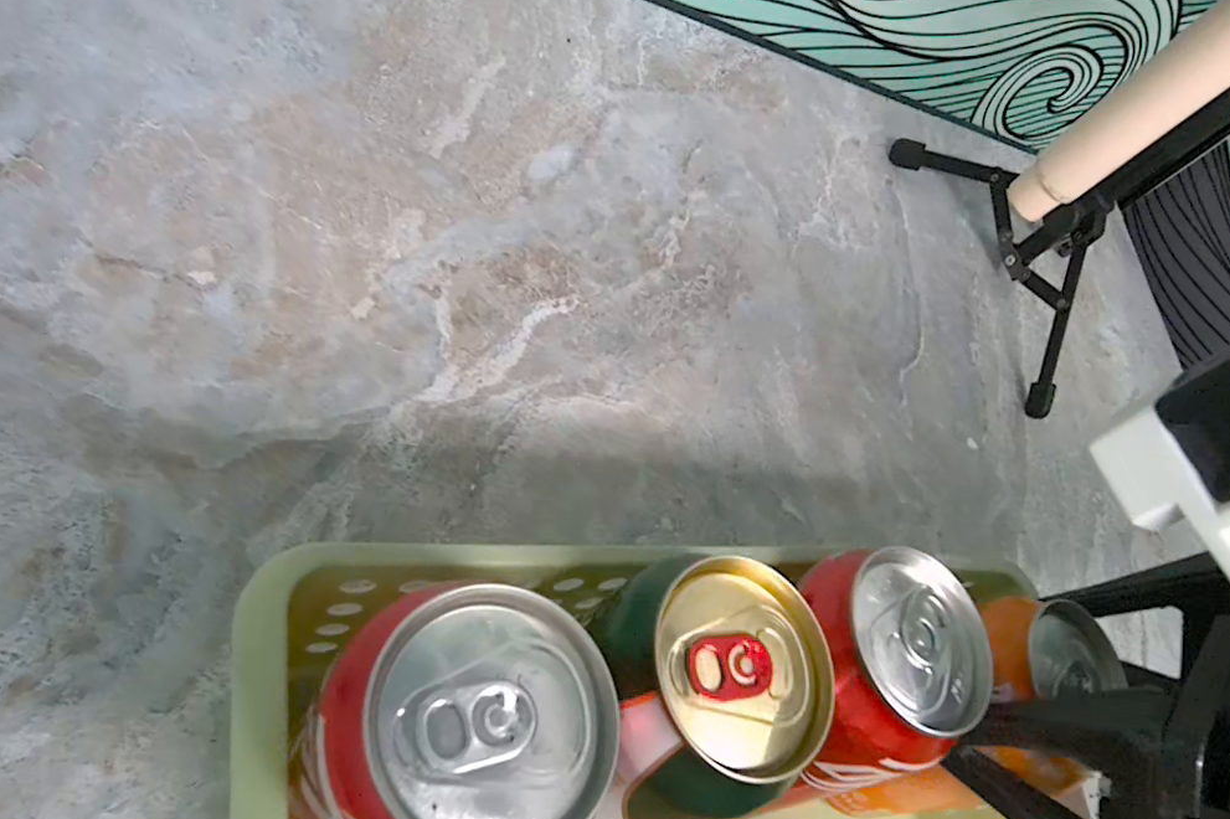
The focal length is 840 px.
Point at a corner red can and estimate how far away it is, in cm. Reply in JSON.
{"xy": [453, 755], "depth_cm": 16.5}
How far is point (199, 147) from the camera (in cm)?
30.5
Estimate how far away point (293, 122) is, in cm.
32.9
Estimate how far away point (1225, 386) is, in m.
0.216
